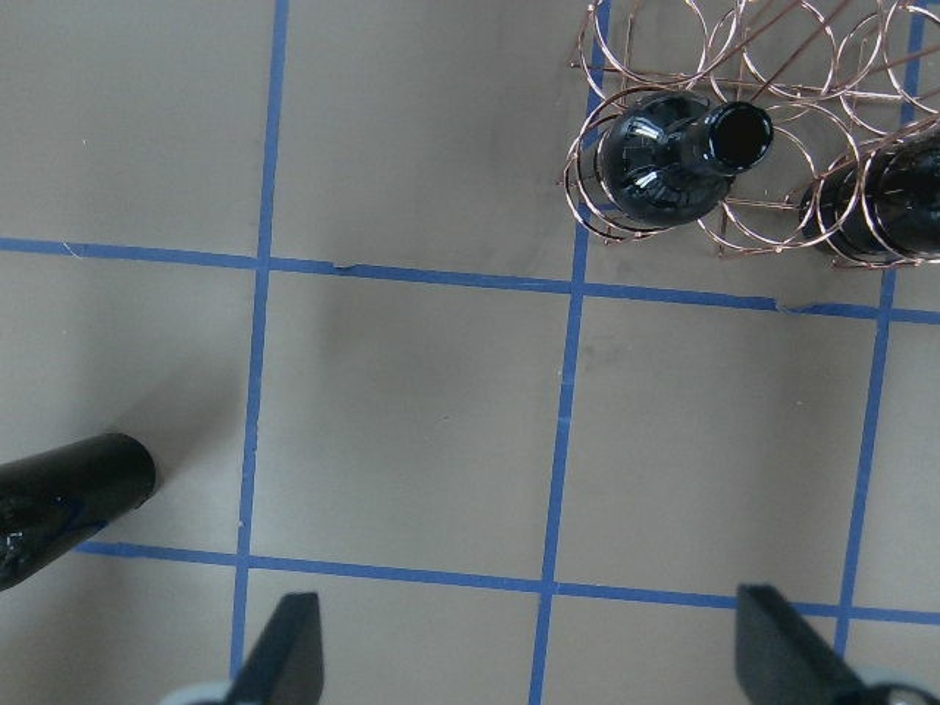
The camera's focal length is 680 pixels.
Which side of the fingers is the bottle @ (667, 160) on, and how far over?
Maybe 8.4 centimeters to the right.
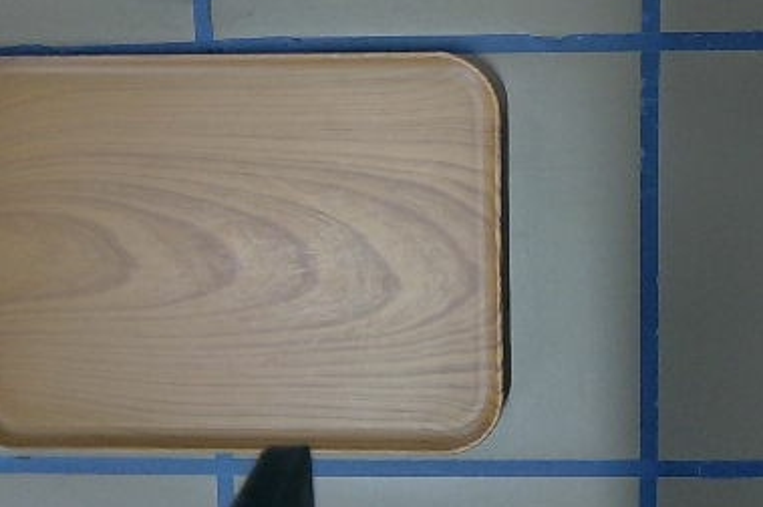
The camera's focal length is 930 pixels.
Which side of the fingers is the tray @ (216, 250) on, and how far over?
Maybe 18.5 centimeters to the left.
